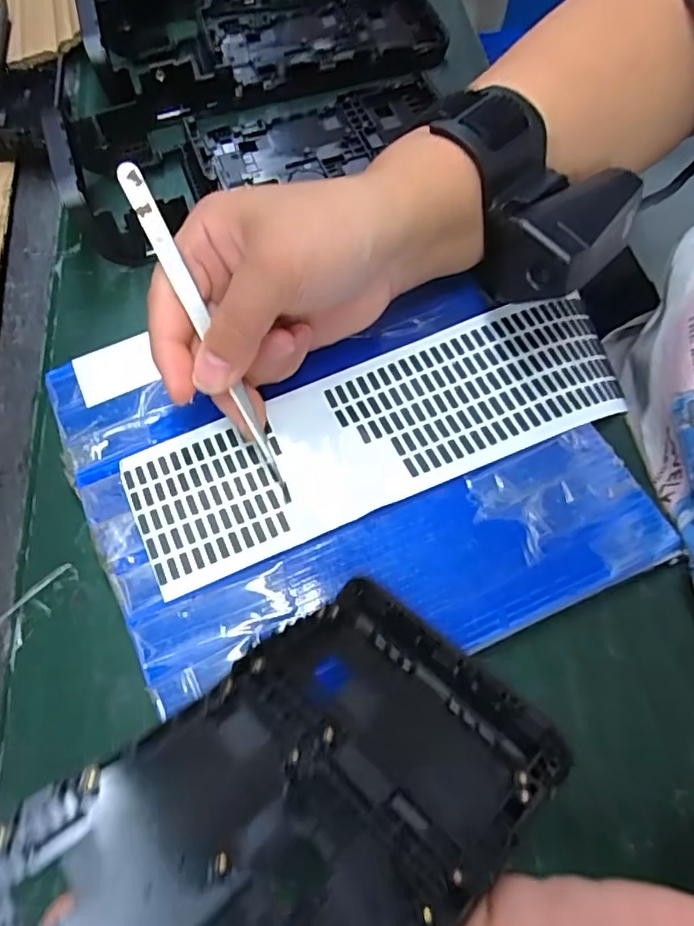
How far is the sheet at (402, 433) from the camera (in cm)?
24.8
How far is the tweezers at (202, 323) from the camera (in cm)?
22.7
